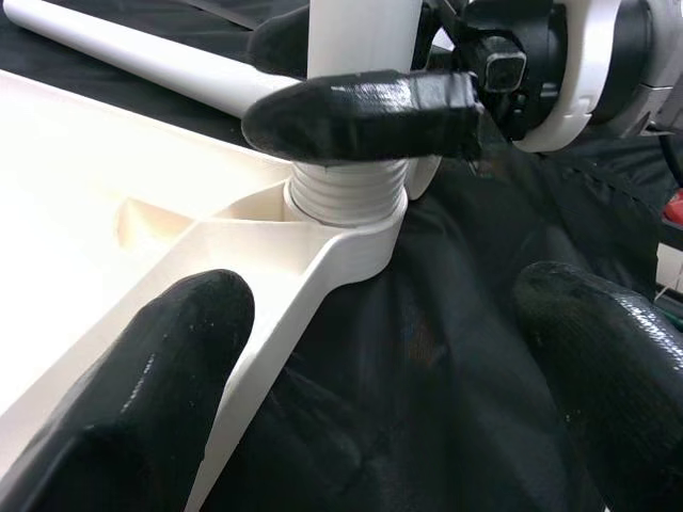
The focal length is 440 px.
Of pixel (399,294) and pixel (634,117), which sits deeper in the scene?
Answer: Pixel (399,294).
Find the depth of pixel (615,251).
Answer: 24.7cm.
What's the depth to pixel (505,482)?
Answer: 15.0cm.
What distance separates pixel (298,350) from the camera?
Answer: 17.7cm.
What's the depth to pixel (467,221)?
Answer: 24.9cm.
